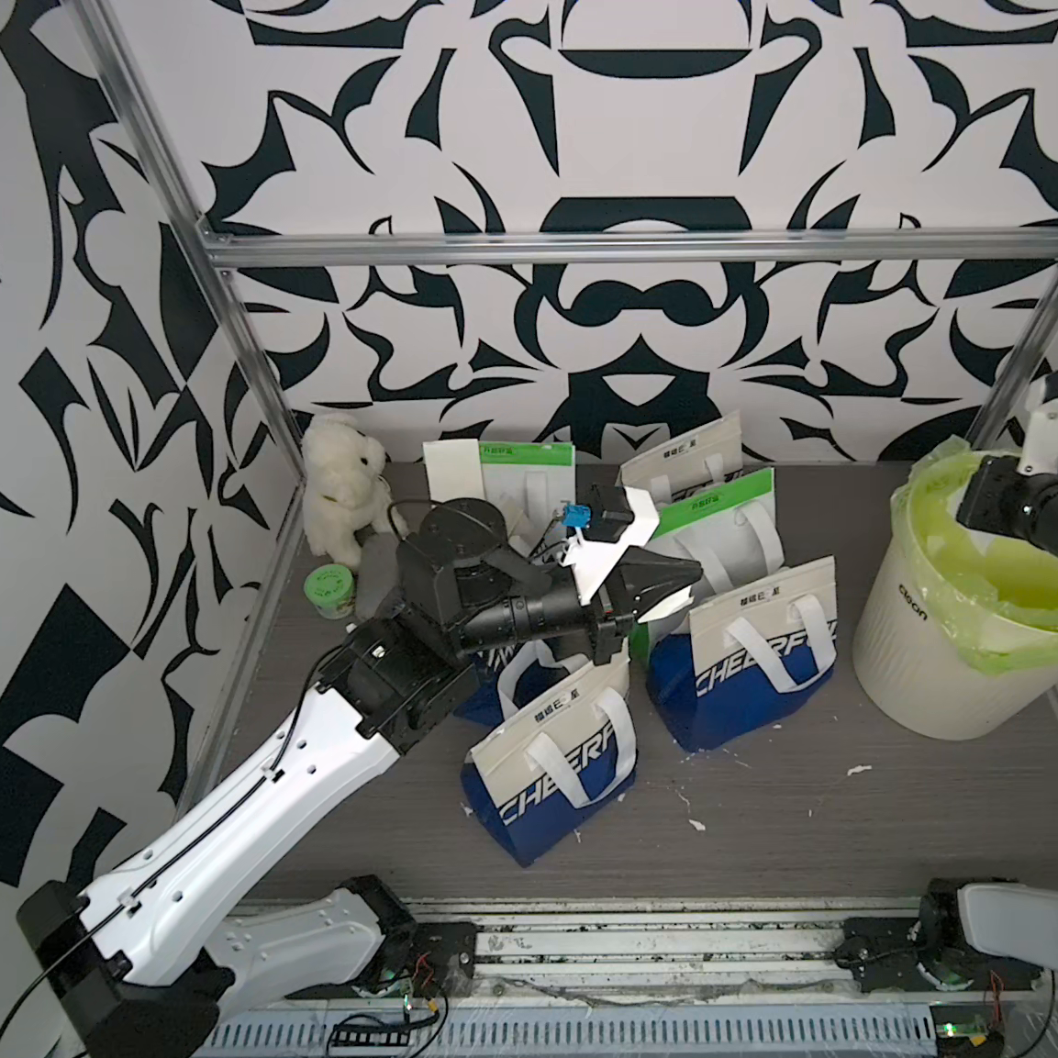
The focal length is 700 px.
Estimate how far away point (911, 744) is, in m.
0.921
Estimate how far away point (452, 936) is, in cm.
76.2
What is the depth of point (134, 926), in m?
0.386
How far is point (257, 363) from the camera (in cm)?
109.1
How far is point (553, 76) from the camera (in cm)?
81.5
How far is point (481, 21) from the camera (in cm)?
77.3
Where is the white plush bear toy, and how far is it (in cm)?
(347, 489), 97.5 cm
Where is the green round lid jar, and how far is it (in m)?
(330, 592), 1.008 m
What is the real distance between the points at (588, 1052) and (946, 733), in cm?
58.1
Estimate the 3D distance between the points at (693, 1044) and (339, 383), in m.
1.040
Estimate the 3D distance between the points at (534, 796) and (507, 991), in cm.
22.1
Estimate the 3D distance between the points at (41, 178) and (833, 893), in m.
1.140
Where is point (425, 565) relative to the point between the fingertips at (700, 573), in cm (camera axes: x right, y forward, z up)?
-19.1, -12.9, 1.1
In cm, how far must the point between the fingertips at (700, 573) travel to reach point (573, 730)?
23.9
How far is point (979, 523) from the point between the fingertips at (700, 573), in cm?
25.5
